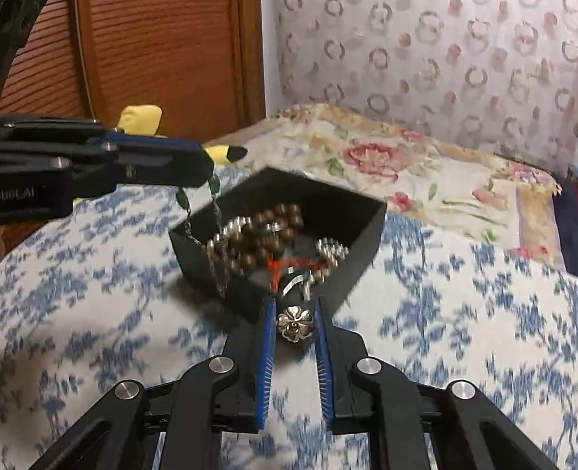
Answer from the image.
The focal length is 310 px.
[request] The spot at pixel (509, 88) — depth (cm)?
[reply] 136
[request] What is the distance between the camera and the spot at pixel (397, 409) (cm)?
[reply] 6
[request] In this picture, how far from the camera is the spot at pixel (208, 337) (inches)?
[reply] 9
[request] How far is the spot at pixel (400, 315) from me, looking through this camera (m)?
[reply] 0.22
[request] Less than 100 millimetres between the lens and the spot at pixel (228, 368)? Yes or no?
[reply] Yes
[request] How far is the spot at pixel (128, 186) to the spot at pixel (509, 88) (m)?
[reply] 2.03
